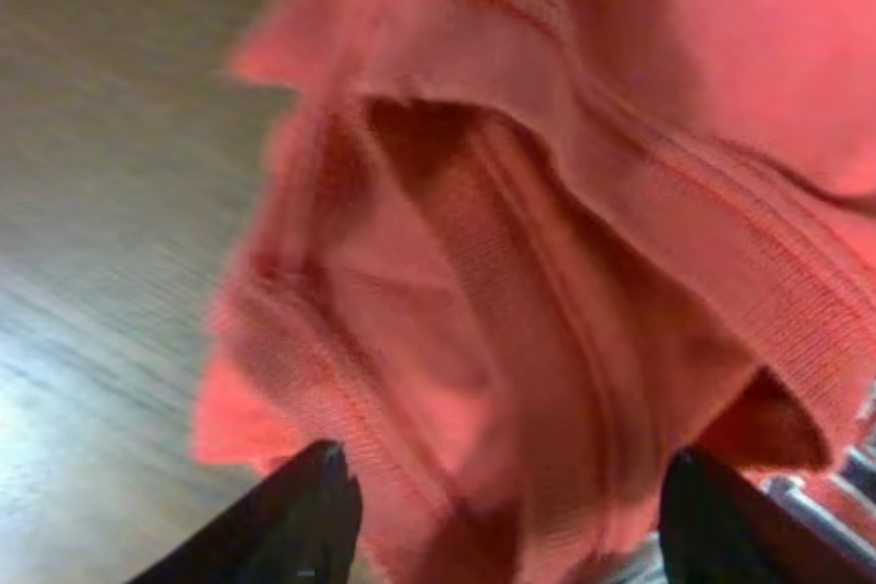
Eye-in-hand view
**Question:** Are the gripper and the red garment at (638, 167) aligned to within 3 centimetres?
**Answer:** no

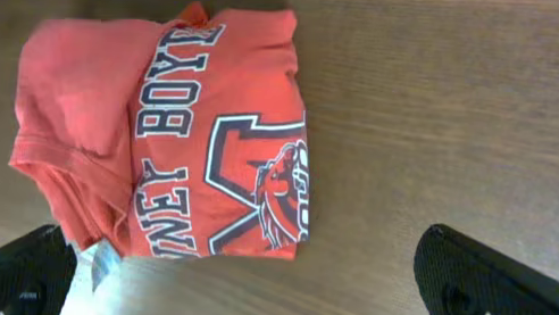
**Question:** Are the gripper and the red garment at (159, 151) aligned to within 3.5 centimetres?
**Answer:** no

